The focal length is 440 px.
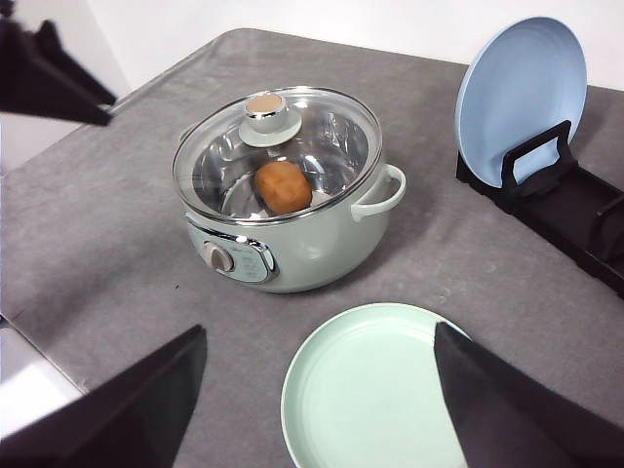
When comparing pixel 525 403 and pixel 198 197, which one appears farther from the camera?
pixel 198 197

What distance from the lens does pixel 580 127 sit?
2.125 ft

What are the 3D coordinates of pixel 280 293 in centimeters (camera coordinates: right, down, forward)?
(-4.9, 7.4, 53.3)

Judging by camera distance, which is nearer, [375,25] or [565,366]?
[565,366]

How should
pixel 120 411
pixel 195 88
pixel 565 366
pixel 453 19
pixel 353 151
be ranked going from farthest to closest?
1. pixel 195 88
2. pixel 453 19
3. pixel 353 151
4. pixel 565 366
5. pixel 120 411

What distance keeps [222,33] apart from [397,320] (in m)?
0.91

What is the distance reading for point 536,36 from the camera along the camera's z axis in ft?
1.71

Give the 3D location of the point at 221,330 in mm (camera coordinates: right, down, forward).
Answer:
(-114, 112, 510)

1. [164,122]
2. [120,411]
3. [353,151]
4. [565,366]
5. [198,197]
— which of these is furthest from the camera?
[164,122]

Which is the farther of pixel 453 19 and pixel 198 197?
pixel 453 19

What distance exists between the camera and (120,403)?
0.08 meters

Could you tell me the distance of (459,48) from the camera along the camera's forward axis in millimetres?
808

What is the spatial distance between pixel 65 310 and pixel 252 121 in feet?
1.15

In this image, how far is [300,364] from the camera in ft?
1.46

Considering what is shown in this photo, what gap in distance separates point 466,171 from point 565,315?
22.4cm

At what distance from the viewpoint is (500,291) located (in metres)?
0.49

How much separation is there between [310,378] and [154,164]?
0.49m

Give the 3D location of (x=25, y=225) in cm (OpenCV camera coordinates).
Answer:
(-46.3, -1.1, 69.6)

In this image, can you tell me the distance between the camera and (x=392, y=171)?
0.47 meters

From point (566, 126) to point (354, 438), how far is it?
44.2 centimetres

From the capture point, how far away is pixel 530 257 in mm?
512

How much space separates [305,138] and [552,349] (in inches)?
14.68

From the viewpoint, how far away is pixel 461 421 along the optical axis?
0.350 feet
